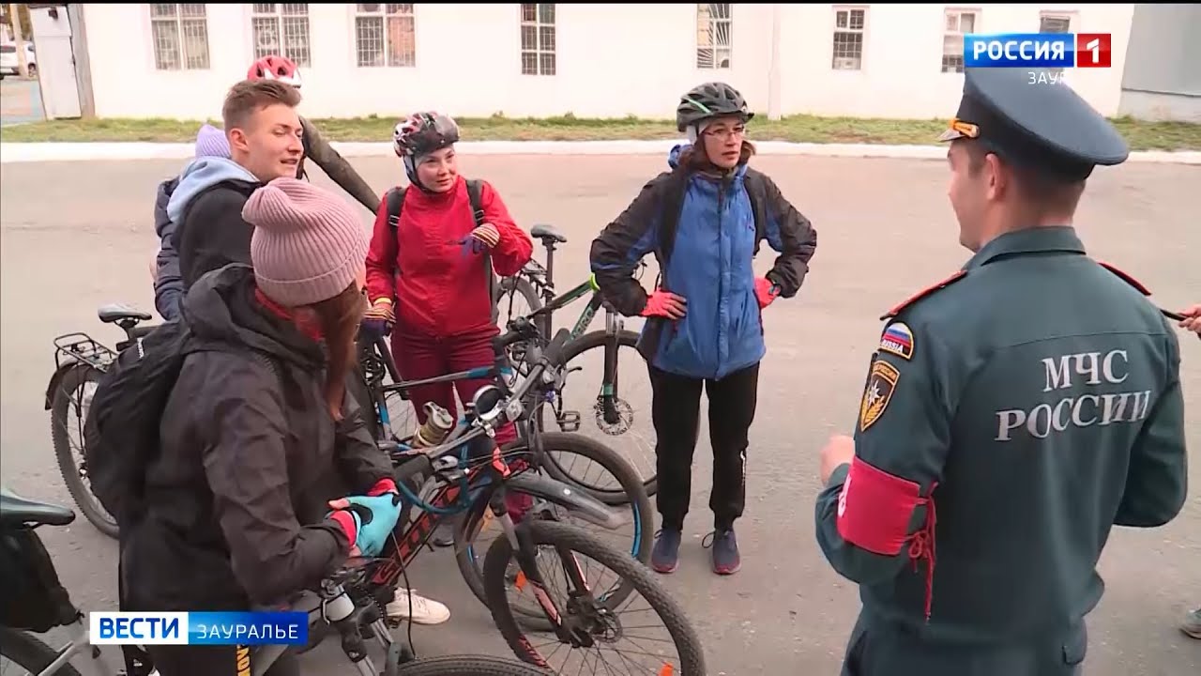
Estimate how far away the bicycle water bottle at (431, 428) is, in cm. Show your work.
Edge pixels: (433, 402), (419, 448)
Physical size ~ 14.8 cm
Size in the image = sqrt((433 - 419)**2 + (448 - 402)**2) = 48 px
Focal length ~ 970 px
Distance from the camera = focal length * physical size / size in the image = 970 * 14.8 / 48 = 299.1 cm
